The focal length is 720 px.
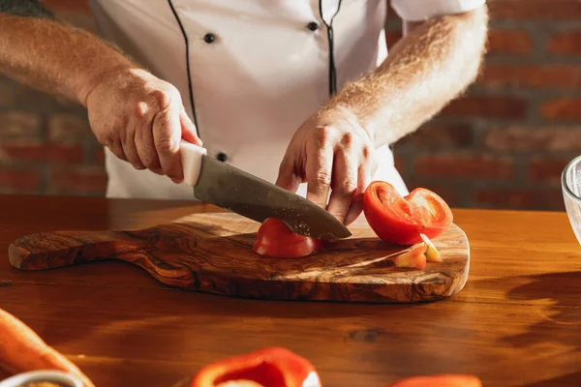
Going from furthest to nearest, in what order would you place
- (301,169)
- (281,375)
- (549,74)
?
1. (549,74)
2. (301,169)
3. (281,375)

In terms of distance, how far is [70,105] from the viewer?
2377 mm

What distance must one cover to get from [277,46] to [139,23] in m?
0.27

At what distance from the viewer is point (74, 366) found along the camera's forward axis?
2.34 feet

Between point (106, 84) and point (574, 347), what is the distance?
0.79 m

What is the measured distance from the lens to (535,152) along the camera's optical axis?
2.31 meters

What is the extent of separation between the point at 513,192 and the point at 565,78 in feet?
1.28

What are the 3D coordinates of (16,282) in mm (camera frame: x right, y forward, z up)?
(-372, 983, -122)

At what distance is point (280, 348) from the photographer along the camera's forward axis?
725 mm

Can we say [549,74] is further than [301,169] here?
Yes

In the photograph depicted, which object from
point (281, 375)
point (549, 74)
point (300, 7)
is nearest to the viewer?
point (281, 375)

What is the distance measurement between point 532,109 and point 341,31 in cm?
105

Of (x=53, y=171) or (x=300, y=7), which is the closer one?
(x=300, y=7)

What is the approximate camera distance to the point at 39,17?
135cm

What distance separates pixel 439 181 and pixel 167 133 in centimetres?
146

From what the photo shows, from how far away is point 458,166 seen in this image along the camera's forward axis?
2.34 metres

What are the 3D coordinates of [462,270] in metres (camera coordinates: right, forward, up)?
(0.23, 0.96, -0.10)

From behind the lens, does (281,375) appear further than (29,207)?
No

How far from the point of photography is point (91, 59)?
4.06 ft

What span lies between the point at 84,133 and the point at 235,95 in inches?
45.3

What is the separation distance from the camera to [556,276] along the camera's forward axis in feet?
3.35

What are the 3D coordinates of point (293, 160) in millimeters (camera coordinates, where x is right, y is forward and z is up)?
(5, 1153, 53)

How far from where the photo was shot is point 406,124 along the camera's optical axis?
4.60 feet
